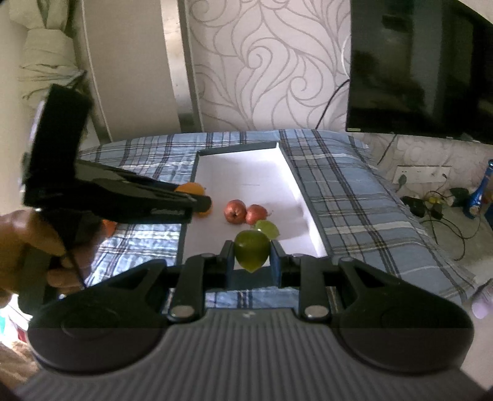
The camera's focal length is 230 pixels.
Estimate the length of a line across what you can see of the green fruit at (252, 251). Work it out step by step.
Real size ~ 2.9 cm
Edges: (252, 229), (252, 272)
Size in pixels = 272 - 229 = 43 px
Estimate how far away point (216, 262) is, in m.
0.101
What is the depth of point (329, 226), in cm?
32.4
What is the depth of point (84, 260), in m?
0.137
